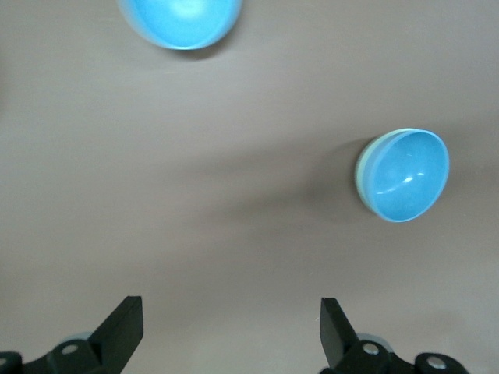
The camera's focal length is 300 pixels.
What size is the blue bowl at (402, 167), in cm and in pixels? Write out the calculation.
Actual span: about 13.1 cm
Opposite edges: (360, 195), (447, 152)
Span in the image = sqrt((447 - 360)^2 + (195 - 152)^2) = 97 px
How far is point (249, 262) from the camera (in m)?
0.515
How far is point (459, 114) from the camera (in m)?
0.466
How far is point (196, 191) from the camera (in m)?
0.470
